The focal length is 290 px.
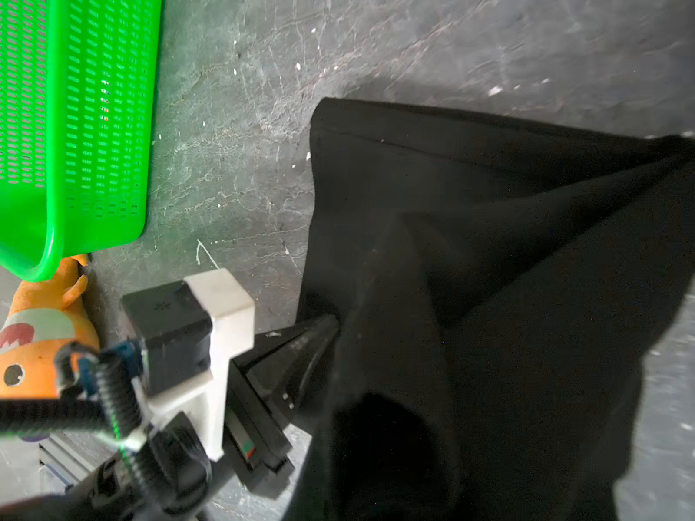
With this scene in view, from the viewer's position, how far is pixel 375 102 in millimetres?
210

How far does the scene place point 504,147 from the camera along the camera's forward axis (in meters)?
0.172

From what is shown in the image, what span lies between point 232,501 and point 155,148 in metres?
0.366

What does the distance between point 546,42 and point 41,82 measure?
1.844 feet

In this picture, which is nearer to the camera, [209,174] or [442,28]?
[442,28]

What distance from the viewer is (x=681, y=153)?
0.138m

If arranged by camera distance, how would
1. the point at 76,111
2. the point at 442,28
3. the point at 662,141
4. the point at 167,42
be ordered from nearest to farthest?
the point at 662,141
the point at 442,28
the point at 76,111
the point at 167,42

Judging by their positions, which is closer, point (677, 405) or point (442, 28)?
point (677, 405)

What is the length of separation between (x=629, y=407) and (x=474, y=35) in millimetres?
220

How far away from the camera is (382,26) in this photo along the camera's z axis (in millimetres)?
207

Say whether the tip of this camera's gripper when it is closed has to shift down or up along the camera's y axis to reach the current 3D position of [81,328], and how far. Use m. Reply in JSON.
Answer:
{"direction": "down", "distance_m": 0.030}

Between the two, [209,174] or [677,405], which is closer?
[677,405]

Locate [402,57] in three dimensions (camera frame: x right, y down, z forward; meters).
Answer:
(0.038, -0.131, 0.202)

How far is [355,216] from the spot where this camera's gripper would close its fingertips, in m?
0.151

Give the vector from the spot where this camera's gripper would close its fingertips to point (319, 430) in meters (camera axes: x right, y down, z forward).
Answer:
(-0.008, -0.006, -0.013)

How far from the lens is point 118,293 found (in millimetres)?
378

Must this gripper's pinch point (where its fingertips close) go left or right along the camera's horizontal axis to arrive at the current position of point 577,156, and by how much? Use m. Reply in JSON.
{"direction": "right", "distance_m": 0.123}

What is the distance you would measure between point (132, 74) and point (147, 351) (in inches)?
11.90

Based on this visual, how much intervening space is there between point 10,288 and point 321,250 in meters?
0.604

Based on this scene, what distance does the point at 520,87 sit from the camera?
0.568ft

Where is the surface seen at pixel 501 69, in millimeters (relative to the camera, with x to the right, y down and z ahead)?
(93, -108, 177)

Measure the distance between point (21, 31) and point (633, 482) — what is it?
70.1 centimetres

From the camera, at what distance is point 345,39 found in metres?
0.220

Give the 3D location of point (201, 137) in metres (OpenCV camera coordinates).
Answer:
(-0.147, -0.115, 0.294)

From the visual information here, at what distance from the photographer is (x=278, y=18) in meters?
0.245

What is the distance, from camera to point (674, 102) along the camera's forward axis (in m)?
0.145

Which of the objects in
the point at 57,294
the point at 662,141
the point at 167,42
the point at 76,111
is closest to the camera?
the point at 662,141
